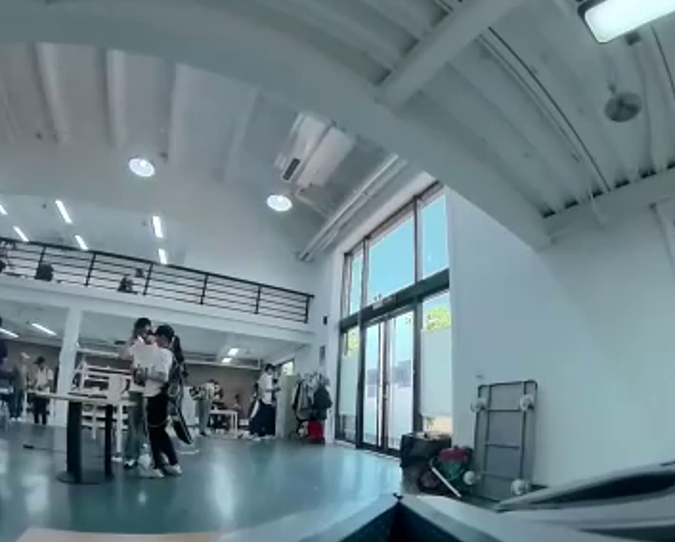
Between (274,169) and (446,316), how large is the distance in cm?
464.3

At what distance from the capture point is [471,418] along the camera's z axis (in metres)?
2.44

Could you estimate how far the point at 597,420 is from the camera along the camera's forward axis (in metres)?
1.40

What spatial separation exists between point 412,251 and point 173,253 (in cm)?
492.5

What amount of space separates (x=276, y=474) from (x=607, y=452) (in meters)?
3.39

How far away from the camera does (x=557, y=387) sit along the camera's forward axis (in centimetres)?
179.9

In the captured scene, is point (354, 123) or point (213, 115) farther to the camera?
point (213, 115)

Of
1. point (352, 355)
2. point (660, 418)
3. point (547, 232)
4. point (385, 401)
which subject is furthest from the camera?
point (352, 355)

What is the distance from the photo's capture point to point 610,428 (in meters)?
1.29

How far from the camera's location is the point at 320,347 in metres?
6.26

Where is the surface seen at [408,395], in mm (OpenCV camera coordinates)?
(1019, 1818, 3873)

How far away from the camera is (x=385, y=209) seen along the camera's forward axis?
551.5cm

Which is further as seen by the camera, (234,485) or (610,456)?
(234,485)

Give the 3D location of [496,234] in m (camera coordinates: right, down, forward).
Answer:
(1.720, -0.475, 2.955)

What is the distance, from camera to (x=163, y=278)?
6022mm

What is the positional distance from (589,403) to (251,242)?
6.85 m

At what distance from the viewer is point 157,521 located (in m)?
1.38
